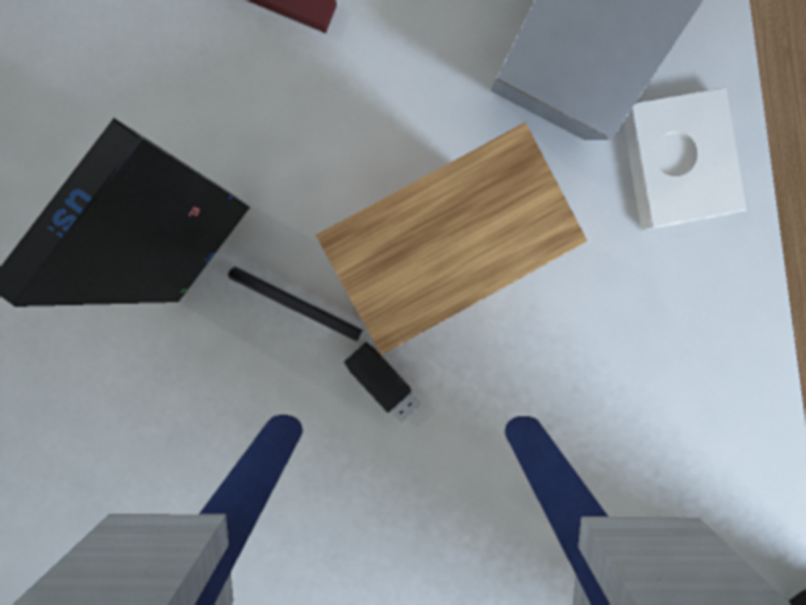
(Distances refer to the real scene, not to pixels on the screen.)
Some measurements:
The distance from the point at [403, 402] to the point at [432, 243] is 99 millimeters.
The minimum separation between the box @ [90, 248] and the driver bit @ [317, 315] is 13 millimeters.
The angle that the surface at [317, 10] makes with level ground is 0°.
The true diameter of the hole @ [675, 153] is 24 millimeters.
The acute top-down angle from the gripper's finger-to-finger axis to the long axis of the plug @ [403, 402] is 48°.
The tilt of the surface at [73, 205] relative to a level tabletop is 1°.
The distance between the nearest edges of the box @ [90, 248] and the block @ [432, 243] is 56 millimeters.
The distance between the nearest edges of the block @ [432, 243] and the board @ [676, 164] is 72 millimeters.
